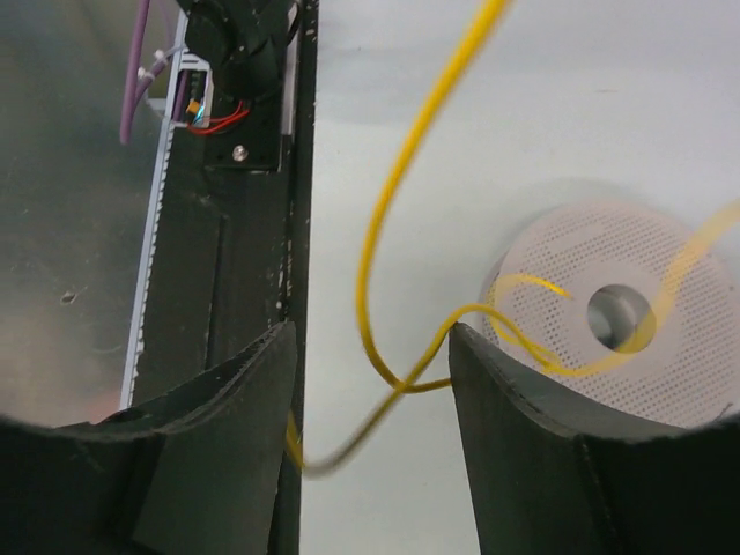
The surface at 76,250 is 0.0 inches above the tabletop.
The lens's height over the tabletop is 15.6 inches.
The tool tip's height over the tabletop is 9.8 inches.
